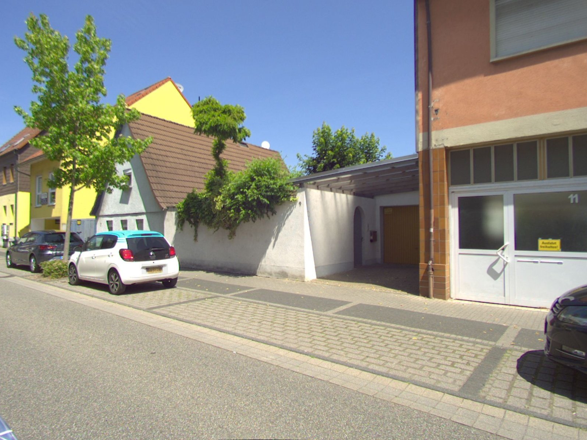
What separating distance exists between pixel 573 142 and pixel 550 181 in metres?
0.77

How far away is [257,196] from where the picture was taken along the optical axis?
33.8 ft

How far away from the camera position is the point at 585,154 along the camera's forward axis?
7.08 metres

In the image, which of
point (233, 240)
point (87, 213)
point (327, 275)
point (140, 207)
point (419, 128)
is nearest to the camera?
point (419, 128)

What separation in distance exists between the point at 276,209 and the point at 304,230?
116cm

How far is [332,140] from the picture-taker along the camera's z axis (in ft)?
51.2

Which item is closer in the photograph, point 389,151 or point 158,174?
point 158,174

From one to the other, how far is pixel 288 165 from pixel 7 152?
28.5 metres

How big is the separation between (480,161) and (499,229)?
1438 millimetres

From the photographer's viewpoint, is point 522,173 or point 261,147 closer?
point 522,173

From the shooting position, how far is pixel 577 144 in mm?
7161

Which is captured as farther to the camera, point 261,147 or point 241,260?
point 261,147

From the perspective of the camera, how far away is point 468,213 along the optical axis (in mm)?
8168

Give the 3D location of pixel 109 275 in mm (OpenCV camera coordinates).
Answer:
(-4375, 1280, 8387)

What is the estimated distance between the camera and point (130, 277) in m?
7.99

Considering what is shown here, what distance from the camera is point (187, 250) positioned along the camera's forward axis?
1341 centimetres

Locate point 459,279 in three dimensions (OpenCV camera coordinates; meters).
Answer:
(3.57, 1.25, 8.23)

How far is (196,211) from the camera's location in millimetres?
12444

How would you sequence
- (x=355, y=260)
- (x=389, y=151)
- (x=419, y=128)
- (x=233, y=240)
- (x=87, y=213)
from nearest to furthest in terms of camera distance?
(x=419, y=128), (x=233, y=240), (x=355, y=260), (x=389, y=151), (x=87, y=213)

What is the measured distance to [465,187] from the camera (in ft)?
26.8

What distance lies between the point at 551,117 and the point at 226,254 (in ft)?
30.0

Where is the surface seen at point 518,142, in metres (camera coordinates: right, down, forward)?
(4.45, -1.50, 7.65)

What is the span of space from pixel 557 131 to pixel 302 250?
610 cm
